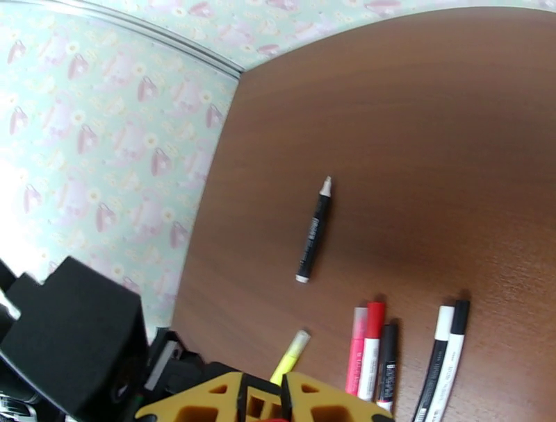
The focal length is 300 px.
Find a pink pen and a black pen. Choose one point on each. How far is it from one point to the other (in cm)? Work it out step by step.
Pink pen: pixel (360, 315), depth ≈ 29.3 cm
Black pen: pixel (317, 223), depth ≈ 36.4 cm
Gap across the image ≈ 10.6 cm
Depth gap = 36.4 - 29.3 = 7.1 cm
Straight-line distance = √(gap across the image² + depth gap²) = √(10.6² + 7.1²) = 12.8 cm
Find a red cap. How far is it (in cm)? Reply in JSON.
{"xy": [375, 308], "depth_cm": 27.9}
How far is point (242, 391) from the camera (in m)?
0.07
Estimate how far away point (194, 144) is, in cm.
69.6
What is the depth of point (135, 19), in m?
0.49
